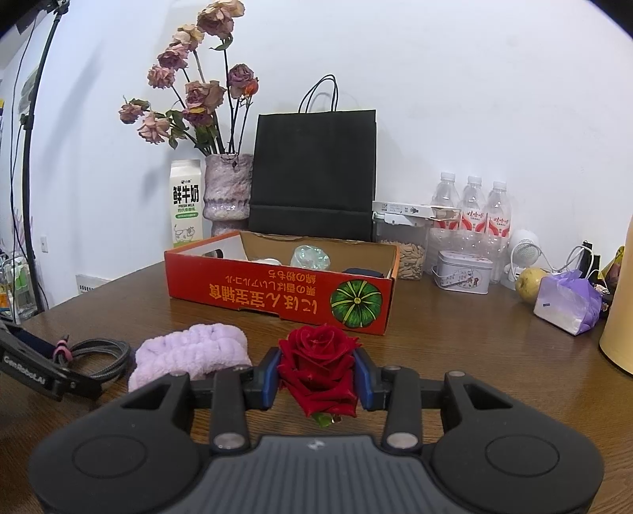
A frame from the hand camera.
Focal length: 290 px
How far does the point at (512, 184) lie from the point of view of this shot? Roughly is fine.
~53 cm
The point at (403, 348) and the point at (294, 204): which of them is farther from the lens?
the point at (294, 204)
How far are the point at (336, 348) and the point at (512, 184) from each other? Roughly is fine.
~65 cm
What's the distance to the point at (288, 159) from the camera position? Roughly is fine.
~55 cm
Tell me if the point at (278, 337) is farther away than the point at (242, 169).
no
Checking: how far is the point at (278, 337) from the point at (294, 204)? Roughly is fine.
~33 cm
